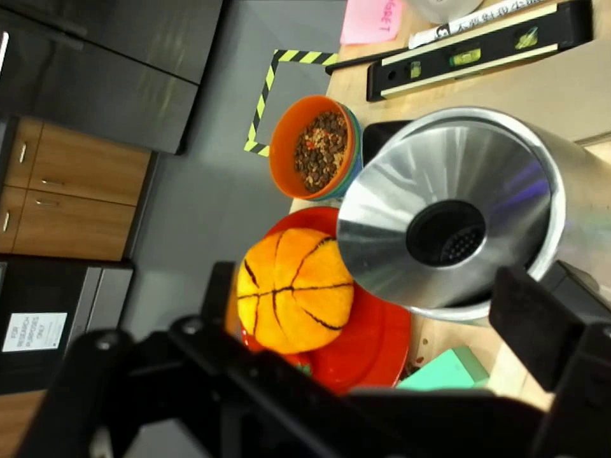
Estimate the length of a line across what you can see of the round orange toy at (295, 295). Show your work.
Real size ≈ 13.8 cm
Endpoints: (295, 228), (295, 352)
Size in the image = 352 - 228 = 124 px
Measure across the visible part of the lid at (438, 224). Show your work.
Real size ≈ 10.5 cm
Endpoints: (378, 296), (514, 135)
Size in the image = sqrt((514 - 378)^2 + (296 - 135)^2) = 211 px
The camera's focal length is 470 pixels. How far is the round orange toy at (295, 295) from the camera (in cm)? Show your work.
Distance = focal length * real size / size in the image = 470 * 13.8 / 124 = 52.3 cm
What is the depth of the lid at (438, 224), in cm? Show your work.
Distance = focal length * real size / size in the image = 470 * 10.5 / 211 = 23.4 cm
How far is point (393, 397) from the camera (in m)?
0.09
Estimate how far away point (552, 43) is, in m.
0.42
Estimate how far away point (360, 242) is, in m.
0.25
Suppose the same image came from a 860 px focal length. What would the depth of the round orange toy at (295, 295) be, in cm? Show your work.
Distance = focal length * real size / size in the image = 860 * 13.8 / 124 = 95.7 cm
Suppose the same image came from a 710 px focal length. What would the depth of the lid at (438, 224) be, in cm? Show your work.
Distance = focal length * real size / size in the image = 710 * 10.5 / 211 = 35.3 cm
